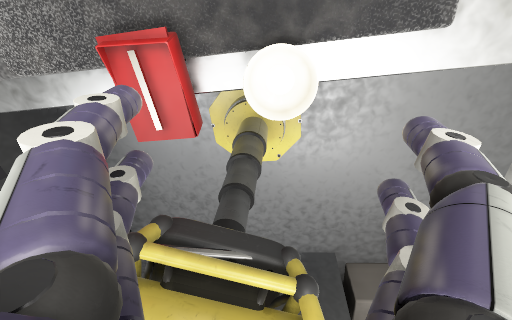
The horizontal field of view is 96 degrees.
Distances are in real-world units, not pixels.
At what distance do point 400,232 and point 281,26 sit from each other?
16.56 inches

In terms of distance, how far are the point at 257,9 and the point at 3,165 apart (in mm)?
1565

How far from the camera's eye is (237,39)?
1.513 ft

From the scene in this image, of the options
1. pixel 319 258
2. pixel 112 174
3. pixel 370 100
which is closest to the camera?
pixel 112 174

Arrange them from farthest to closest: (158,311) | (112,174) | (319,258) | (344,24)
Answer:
(319,258) > (344,24) > (158,311) > (112,174)

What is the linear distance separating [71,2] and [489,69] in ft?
5.862

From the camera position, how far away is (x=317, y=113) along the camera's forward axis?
4.720ft

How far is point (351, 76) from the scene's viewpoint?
497mm

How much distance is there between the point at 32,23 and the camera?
48.1cm

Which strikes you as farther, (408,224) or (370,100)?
(370,100)

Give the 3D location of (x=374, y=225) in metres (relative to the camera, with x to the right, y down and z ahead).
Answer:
(0.944, 0.522, 1.854)

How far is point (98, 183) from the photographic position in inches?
3.39

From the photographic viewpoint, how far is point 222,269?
0.438 metres

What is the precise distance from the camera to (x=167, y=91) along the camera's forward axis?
0.479 m

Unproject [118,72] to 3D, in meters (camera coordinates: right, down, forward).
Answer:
(-0.276, -0.176, 0.468)

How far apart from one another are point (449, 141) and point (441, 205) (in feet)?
0.219

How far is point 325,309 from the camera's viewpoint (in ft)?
5.374

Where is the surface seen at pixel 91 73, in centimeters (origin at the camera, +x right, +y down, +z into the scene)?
(-38.5, -20.2, 54.5)

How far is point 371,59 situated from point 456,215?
487mm

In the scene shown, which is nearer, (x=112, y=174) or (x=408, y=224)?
(x=408, y=224)

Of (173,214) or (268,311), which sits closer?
(268,311)

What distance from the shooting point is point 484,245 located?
65mm

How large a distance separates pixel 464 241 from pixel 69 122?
6.46 inches
